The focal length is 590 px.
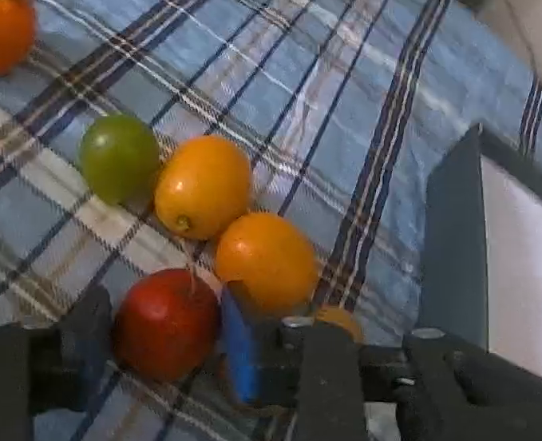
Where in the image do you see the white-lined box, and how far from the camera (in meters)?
[456,239], 0.239 meters

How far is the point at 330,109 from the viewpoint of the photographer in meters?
0.291

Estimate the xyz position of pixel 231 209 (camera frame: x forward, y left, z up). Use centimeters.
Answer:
(19.6, 1.3, 0.4)

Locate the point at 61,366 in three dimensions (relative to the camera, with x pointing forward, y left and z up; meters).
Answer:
(0.087, 0.032, -0.024)

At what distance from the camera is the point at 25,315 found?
0.515 feet

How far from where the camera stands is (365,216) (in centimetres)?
25.9

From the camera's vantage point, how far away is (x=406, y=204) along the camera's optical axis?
28.1 cm

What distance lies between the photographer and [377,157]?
28.7 centimetres

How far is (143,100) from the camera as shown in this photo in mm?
232

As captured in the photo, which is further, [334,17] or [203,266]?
[334,17]

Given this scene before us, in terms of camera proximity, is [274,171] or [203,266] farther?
[274,171]

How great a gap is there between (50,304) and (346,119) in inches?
7.13

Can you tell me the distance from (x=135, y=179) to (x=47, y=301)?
0.051 meters

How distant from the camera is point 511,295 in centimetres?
27.8

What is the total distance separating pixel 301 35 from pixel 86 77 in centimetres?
14.5

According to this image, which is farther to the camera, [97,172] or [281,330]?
[97,172]

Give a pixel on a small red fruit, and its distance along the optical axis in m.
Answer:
[168,321], 0.155 m

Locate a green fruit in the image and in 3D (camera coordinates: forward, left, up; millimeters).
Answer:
[119,156], at (188, 49, 20)

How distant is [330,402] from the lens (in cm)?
7.6

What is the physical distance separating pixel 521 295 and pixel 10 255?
239 mm
